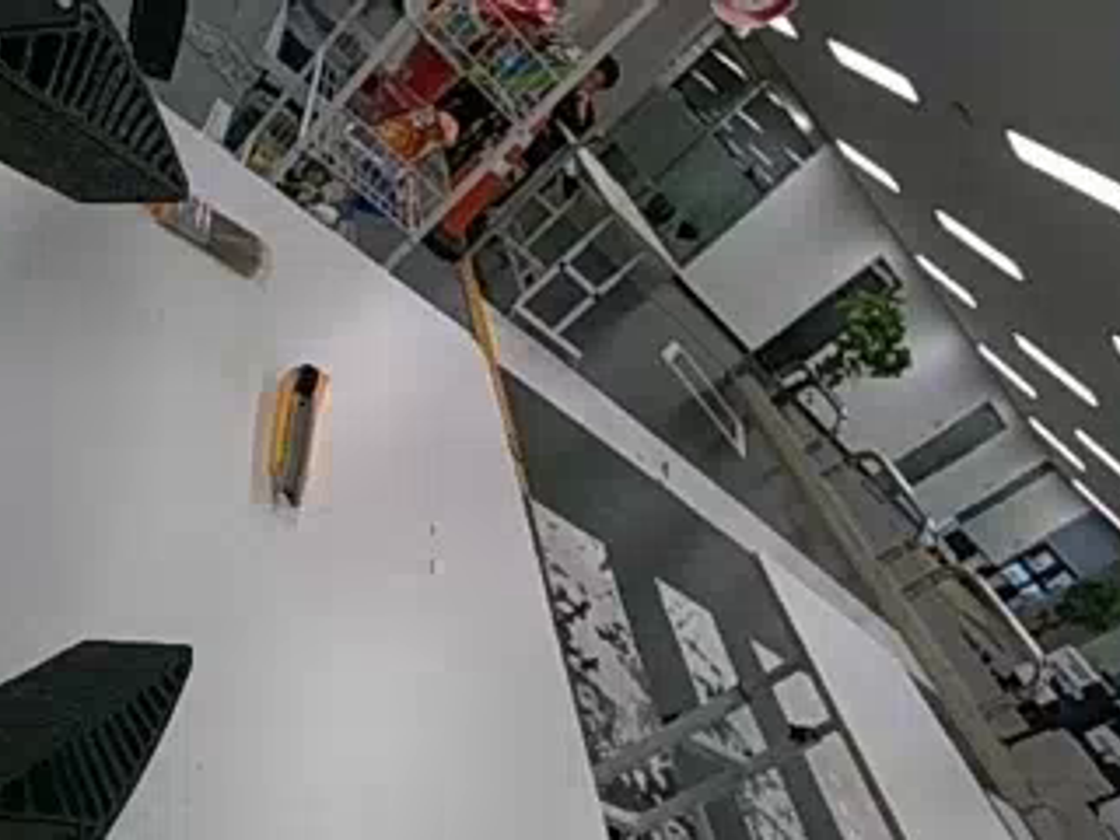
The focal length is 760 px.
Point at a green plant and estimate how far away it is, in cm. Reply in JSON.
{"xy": [873, 355], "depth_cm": 694.2}
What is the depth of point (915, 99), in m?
5.442
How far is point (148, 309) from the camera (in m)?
0.520
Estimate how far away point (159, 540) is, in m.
0.401
